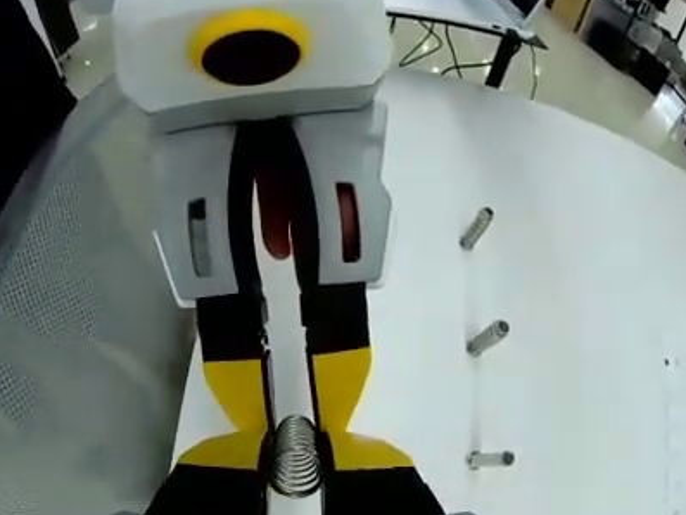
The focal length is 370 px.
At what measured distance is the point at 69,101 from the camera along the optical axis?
0.21 meters

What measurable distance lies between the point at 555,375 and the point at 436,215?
0.713ft

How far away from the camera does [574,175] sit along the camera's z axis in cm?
48.9

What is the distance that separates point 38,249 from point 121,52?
21.6cm

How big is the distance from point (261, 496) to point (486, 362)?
0.30 m

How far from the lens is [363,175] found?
4.83 inches

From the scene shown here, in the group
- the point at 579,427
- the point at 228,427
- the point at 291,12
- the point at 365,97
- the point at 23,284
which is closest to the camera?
the point at 291,12

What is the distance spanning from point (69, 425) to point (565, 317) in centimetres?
49.1

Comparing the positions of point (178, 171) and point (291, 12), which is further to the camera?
point (178, 171)

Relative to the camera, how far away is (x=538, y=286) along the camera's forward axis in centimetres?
37.0

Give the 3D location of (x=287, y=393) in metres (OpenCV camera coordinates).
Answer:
(-0.043, 0.111, 0.282)

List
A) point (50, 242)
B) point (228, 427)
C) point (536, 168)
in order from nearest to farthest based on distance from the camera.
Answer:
point (50, 242) → point (228, 427) → point (536, 168)

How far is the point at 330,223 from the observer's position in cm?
12.2

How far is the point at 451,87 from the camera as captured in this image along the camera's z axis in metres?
0.56

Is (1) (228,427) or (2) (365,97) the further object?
(1) (228,427)

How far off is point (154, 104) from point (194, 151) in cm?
2.7

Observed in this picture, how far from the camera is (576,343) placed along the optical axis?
0.34 meters

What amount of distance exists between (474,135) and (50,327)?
54.9cm

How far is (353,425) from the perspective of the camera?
0.899ft

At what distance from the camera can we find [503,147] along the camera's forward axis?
0.49 meters

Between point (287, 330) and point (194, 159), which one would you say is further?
point (287, 330)

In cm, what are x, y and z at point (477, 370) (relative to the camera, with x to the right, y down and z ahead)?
(12.7, 10.2, 31.2)

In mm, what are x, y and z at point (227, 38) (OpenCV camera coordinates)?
(-23, -47, 66)
